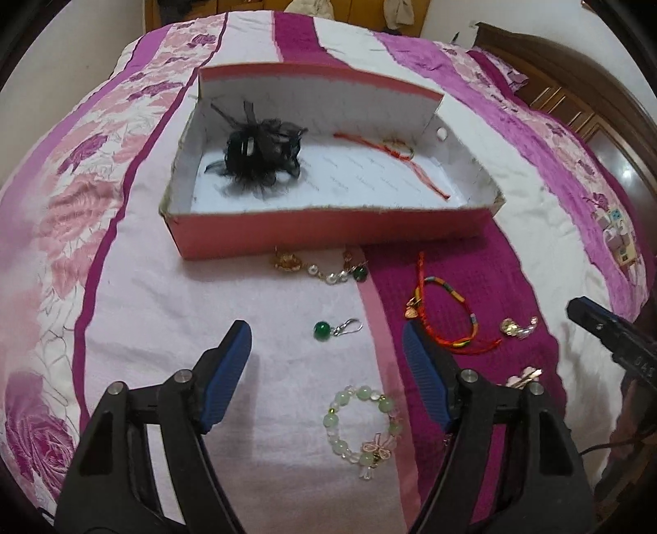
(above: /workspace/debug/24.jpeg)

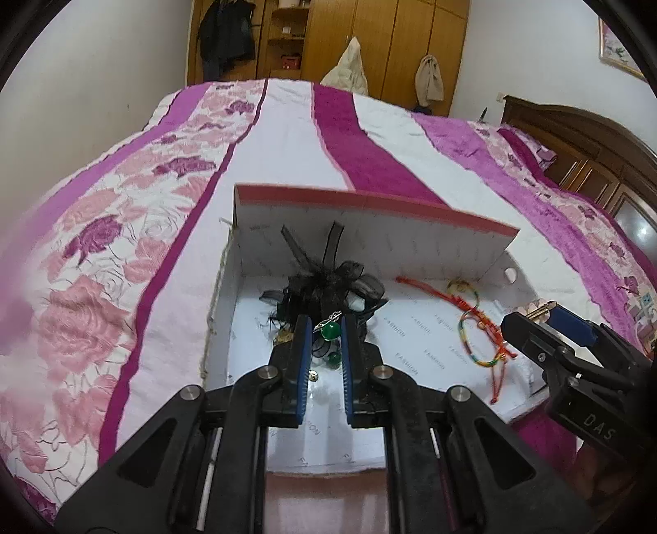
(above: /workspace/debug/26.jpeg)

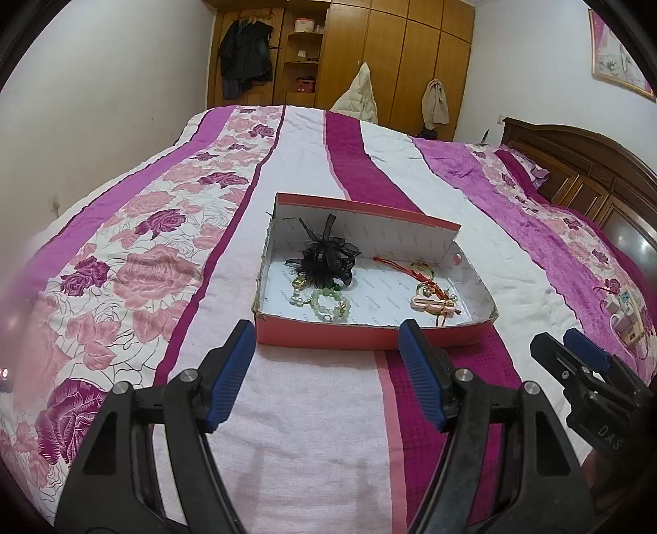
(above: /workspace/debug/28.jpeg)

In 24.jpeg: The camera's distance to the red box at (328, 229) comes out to 15.5 centimeters.
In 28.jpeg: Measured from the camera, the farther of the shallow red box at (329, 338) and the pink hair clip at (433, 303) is the pink hair clip.
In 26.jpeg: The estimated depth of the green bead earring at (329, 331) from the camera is 12.1 centimeters.
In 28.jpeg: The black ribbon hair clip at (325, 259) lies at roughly 29.0 centimeters from the camera.
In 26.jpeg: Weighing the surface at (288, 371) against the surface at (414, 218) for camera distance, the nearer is the surface at (288, 371).
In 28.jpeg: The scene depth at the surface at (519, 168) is 113.4 centimeters.
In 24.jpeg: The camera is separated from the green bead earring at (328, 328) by 14.3 centimeters.
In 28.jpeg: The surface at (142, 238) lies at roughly 31.1 centimeters from the camera.
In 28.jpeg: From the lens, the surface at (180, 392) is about 6.1 centimeters away.
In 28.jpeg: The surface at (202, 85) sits 220.5 centimeters from the camera.
